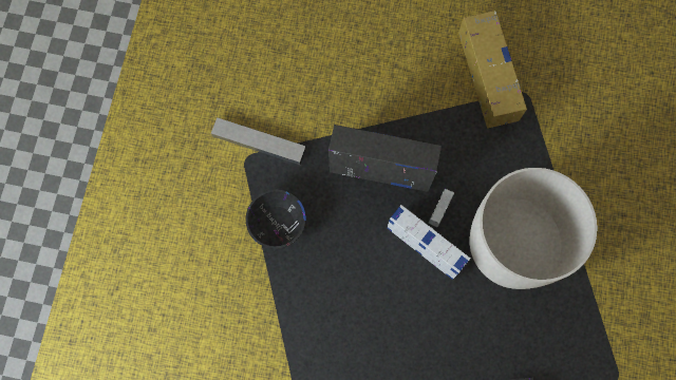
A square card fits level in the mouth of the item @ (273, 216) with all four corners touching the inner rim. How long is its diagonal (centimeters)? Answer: approximately 7.8 centimeters
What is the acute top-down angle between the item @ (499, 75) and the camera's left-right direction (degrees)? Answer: approximately 77 deg
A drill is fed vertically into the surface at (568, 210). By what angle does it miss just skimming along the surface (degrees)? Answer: approximately 3 deg
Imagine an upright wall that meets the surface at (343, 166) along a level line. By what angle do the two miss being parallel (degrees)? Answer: approximately 0 deg
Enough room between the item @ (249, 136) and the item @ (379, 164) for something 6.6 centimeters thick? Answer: nope
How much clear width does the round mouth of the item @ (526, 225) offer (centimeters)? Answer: approximately 14.3 centimeters
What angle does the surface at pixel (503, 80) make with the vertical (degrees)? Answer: approximately 90 deg
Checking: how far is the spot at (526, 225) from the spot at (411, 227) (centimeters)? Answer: approximately 18.6 centimeters
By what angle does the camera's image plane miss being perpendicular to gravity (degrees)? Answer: approximately 14 deg
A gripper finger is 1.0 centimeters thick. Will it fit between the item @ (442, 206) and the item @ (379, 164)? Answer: yep
